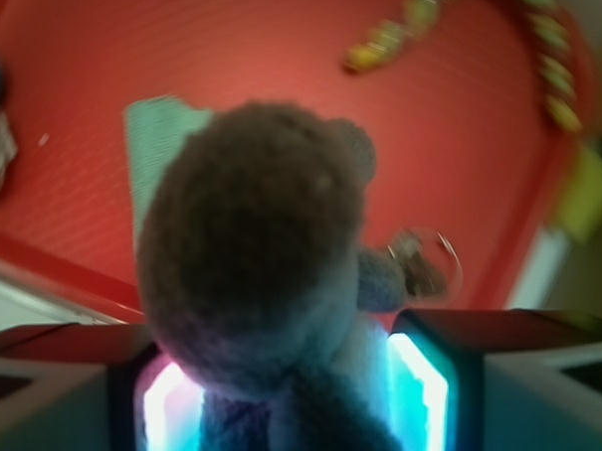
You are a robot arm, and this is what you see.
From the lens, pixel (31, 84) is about 18cm away.
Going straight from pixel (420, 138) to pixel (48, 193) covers 25cm.
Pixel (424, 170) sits 23cm from the camera.
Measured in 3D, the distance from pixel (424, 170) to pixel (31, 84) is 26cm.
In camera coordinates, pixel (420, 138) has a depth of 22cm.
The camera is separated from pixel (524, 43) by 22cm.
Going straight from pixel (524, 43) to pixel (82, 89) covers 30cm.
